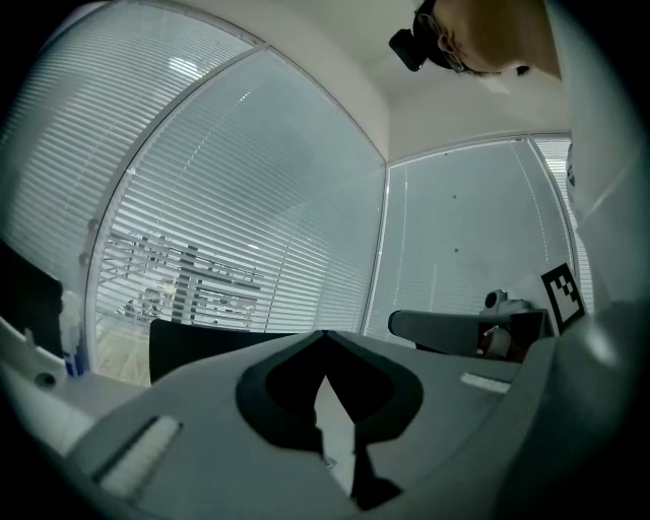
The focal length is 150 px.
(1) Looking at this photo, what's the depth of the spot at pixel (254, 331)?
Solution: Roughly 45.0 cm
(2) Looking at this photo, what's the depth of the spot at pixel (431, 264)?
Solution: Roughly 74.9 cm
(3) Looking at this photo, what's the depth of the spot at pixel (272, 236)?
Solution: Roughly 50.6 cm
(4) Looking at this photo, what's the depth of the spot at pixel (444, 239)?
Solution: Roughly 72.5 cm
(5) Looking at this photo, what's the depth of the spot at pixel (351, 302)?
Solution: Roughly 82.5 cm
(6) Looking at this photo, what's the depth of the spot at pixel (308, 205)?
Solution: Roughly 60.5 cm
